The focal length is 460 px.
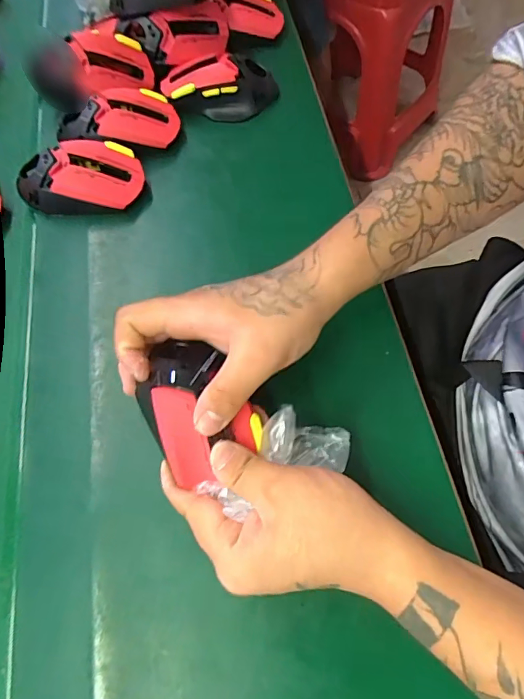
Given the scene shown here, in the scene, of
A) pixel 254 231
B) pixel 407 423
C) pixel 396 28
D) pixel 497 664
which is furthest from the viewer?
pixel 396 28

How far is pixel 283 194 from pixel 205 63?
0.544ft

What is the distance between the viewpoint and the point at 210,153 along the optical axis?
46.1 cm

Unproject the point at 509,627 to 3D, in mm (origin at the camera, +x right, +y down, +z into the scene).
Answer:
(126, 142, 236)

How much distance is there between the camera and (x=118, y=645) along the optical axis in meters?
0.283

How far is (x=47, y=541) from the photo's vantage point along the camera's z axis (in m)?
0.314

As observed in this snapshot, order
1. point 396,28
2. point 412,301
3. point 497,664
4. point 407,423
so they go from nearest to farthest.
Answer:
1. point 497,664
2. point 407,423
3. point 412,301
4. point 396,28

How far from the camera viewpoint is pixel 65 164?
0.408m

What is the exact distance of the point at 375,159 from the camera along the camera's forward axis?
1304 mm

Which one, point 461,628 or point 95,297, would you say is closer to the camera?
point 461,628

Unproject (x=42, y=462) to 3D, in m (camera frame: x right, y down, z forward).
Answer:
(-0.161, 0.083, 0.340)

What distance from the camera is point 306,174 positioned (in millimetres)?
448

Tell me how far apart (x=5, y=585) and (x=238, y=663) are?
163 millimetres

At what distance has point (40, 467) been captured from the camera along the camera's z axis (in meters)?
0.338

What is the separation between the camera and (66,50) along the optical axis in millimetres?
448

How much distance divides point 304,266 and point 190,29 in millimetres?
352

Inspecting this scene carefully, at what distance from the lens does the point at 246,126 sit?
477 millimetres

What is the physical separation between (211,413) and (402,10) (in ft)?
3.734

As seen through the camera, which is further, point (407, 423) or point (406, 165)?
point (407, 423)

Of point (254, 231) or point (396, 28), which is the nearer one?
point (254, 231)

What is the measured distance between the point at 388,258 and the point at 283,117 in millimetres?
262

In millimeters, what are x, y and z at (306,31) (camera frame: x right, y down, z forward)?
(99, -700, 1021)

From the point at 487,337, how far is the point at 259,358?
24.8 centimetres
